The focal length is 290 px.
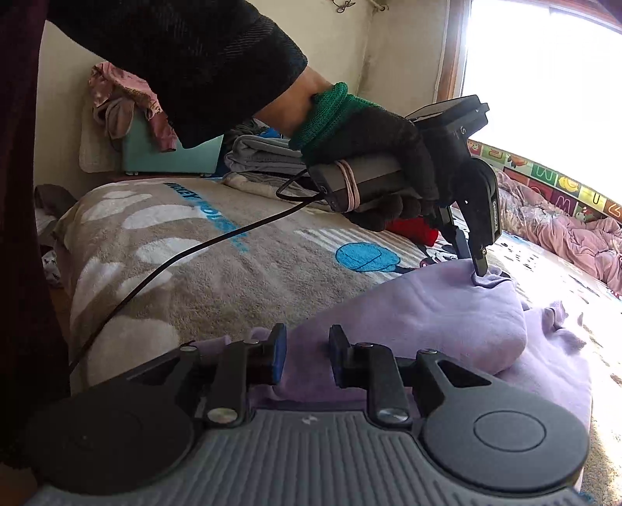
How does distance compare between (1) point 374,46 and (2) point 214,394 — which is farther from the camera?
(1) point 374,46

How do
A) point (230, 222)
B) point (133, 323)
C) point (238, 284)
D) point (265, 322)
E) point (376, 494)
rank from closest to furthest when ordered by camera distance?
1. point (376, 494)
2. point (133, 323)
3. point (265, 322)
4. point (238, 284)
5. point (230, 222)

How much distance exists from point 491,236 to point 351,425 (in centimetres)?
25.2

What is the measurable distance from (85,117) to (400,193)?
1.447 metres

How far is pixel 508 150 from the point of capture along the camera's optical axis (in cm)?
143.0

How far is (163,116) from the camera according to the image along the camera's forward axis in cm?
92.8

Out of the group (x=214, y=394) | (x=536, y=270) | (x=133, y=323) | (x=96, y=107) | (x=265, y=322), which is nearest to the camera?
(x=214, y=394)

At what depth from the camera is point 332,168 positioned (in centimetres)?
22.8

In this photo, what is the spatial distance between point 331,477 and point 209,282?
22.5 cm

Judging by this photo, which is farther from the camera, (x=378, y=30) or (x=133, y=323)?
(x=378, y=30)

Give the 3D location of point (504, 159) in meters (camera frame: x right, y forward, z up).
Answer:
(1.209, 1.392, 0.631)

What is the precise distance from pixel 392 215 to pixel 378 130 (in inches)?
2.97

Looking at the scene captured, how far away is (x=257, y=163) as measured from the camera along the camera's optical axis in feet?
1.927

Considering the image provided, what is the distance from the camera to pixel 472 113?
206 mm

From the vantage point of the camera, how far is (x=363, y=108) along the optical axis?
21.5cm

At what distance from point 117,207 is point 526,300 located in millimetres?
653

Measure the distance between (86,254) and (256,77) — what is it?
26.1cm

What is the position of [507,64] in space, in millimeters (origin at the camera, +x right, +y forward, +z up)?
(1362, 1252, 1350)

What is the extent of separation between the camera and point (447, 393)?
0.062 metres

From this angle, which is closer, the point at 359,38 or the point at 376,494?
the point at 376,494

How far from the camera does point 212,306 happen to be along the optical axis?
0.715 feet

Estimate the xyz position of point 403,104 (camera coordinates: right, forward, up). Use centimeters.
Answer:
(73.1, 188.5, 120.5)

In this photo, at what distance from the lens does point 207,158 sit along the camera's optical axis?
1184 mm
